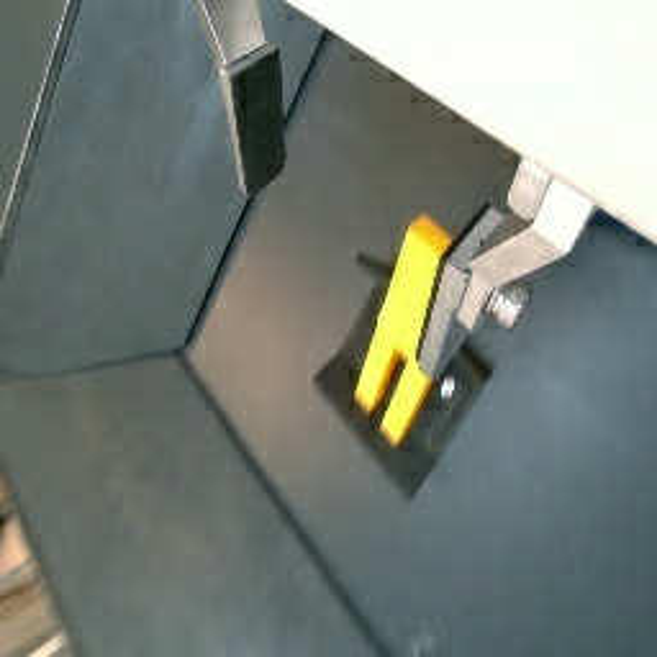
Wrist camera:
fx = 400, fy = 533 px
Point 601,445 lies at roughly 30.7 centimetres from the camera.
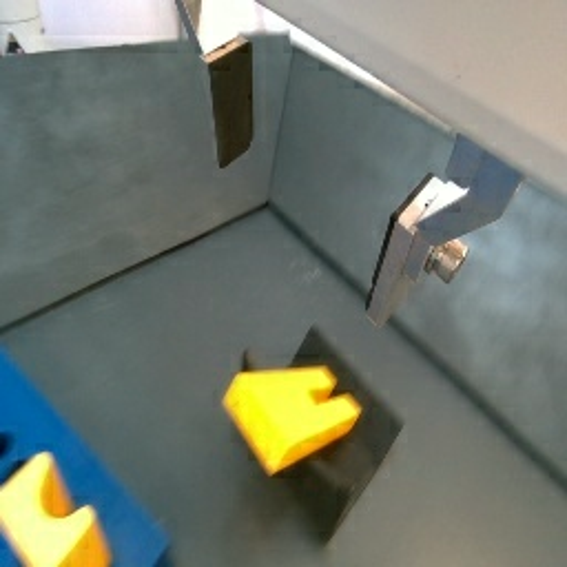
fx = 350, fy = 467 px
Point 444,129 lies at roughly 47.3 centimetres from the camera.
